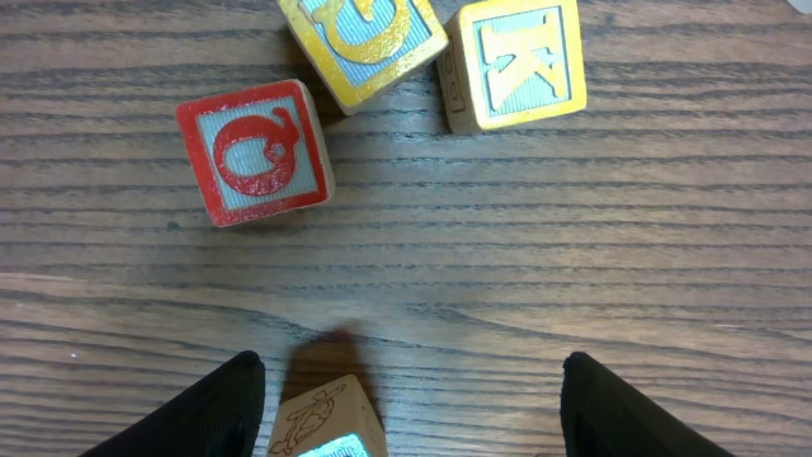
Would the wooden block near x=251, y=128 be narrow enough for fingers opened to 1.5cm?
No.
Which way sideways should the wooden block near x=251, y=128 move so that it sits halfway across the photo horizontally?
Right.
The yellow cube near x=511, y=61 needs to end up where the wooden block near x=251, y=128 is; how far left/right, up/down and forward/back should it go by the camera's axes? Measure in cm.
Left by 6.1cm, down by 1.7cm, back by 0.4cm.
